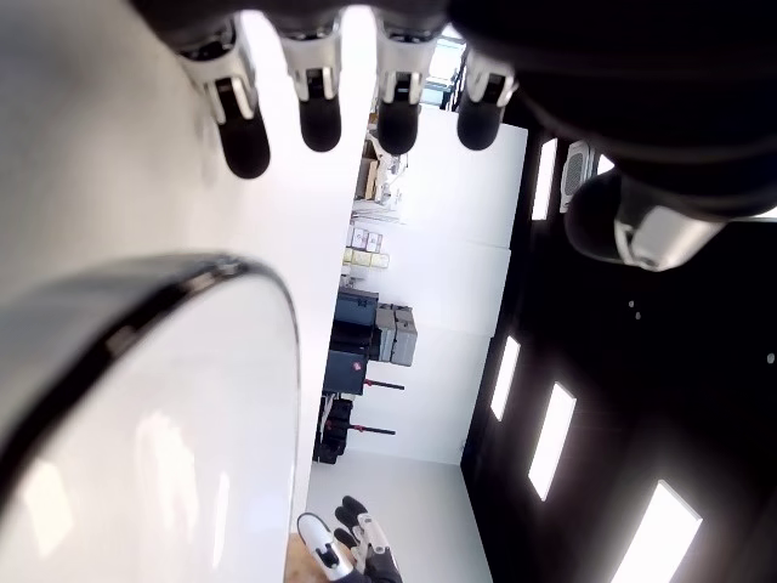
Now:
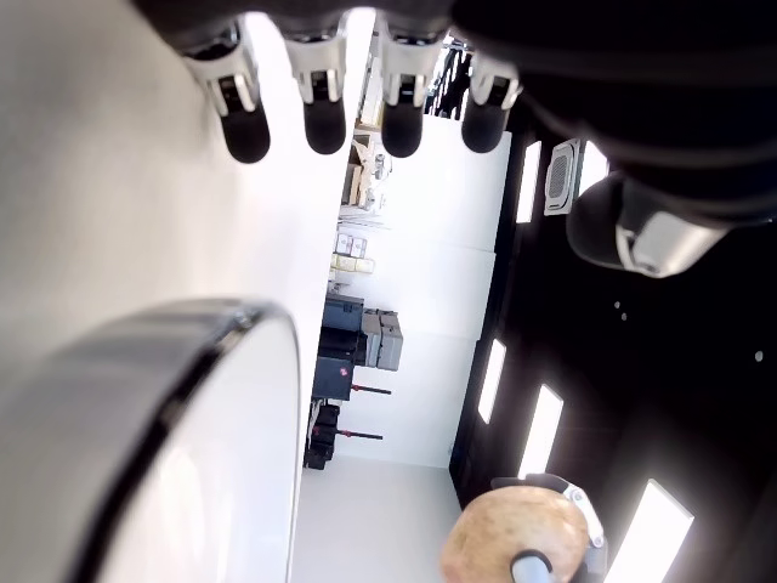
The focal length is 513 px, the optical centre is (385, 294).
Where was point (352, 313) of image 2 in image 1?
[366, 308]
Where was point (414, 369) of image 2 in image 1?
[428, 365]
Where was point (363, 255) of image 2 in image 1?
[378, 250]
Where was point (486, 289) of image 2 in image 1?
[500, 286]
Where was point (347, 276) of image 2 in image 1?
[362, 270]
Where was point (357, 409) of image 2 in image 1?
[370, 404]
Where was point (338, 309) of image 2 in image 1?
[351, 303]
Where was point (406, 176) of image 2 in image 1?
[422, 171]
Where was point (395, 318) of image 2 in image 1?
[409, 314]
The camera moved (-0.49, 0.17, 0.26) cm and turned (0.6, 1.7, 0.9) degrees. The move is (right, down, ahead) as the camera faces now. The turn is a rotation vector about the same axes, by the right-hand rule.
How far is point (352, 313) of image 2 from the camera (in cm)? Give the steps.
Same point in image 1: (366, 308)
Lens distortion: small
Corrected for the turn = (366, 308) rotated by (-0.6, -1.7, -0.9) degrees = (351, 314)
Parallax in x = 351 - 352 = -1 px, too small to triangulate
Estimated depth ≈ 432.4 cm
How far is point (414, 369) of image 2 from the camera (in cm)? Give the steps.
Same point in image 1: (428, 365)
Lens distortion: small
Corrected for the turn = (428, 365) rotated by (-0.6, -1.7, -0.9) degrees = (414, 370)
Parallax in y = 370 - 369 = 1 px, too small to triangulate
Estimated depth ≈ 449.2 cm
